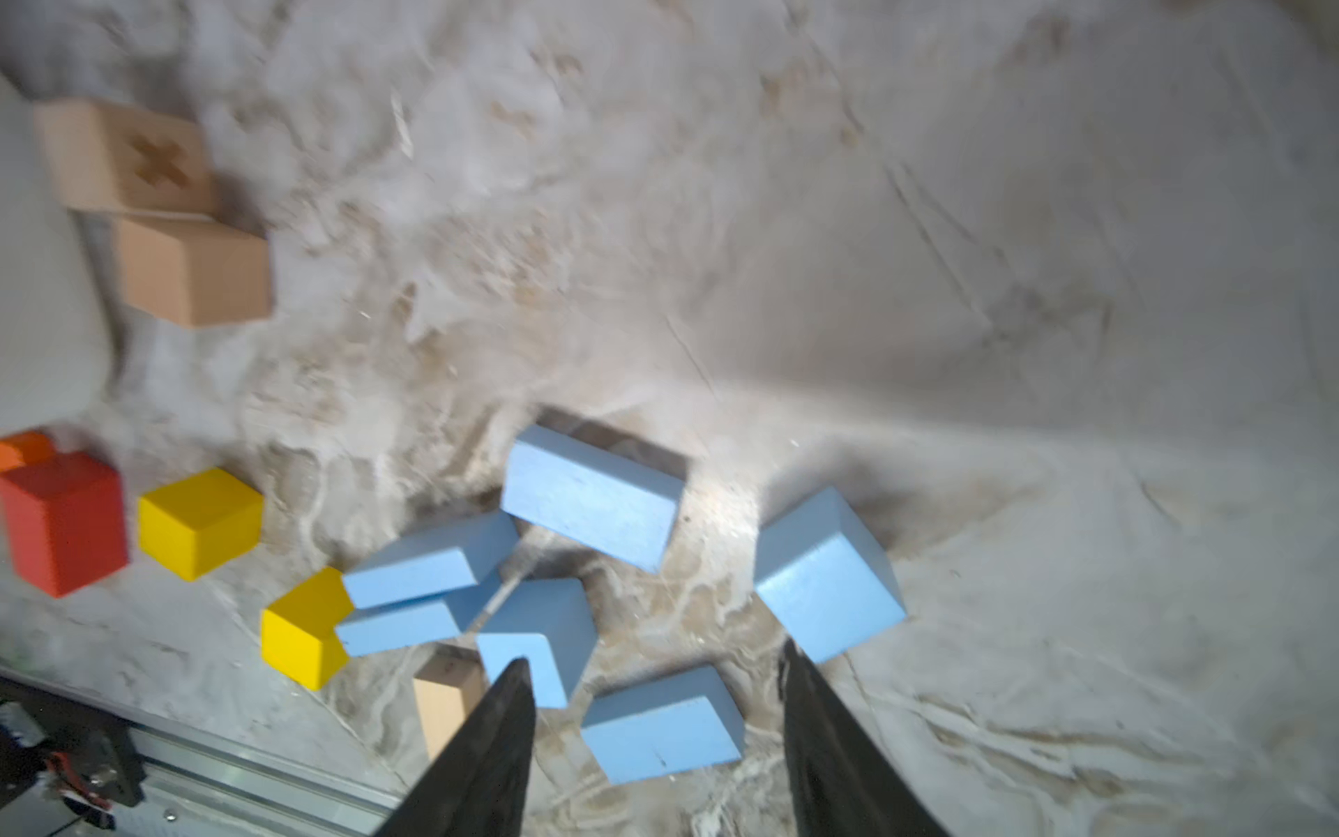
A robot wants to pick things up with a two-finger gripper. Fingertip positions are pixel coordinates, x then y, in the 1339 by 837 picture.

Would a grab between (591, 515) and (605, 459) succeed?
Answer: No

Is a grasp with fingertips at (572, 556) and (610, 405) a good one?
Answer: Yes

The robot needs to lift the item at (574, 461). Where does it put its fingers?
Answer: [[584, 549], [613, 420]]

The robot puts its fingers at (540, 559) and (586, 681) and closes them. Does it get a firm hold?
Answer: Yes

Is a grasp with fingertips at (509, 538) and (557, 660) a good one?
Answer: No

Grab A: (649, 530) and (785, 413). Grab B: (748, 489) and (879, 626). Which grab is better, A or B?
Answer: B

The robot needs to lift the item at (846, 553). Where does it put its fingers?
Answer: [[752, 598], [887, 483]]

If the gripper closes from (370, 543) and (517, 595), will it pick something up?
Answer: No

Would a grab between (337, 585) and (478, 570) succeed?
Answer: No

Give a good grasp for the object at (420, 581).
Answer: [[407, 487], [473, 644]]

